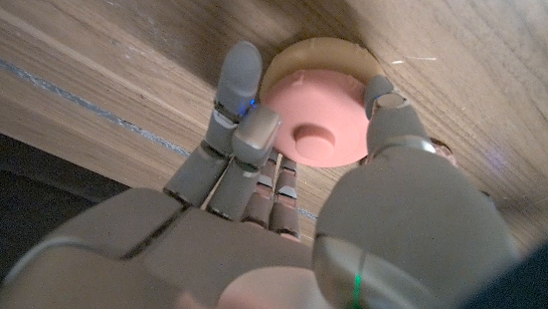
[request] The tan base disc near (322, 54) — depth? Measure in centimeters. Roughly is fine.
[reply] around 13 centimeters
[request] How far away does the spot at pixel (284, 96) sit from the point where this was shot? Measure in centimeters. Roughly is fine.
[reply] around 13 centimeters
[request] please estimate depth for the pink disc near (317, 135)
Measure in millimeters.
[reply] around 133 millimeters
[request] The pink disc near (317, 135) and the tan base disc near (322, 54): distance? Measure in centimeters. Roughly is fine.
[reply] around 4 centimeters
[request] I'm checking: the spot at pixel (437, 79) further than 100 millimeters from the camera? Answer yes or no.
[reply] yes
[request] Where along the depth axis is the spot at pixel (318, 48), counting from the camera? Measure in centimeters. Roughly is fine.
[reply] around 13 centimeters
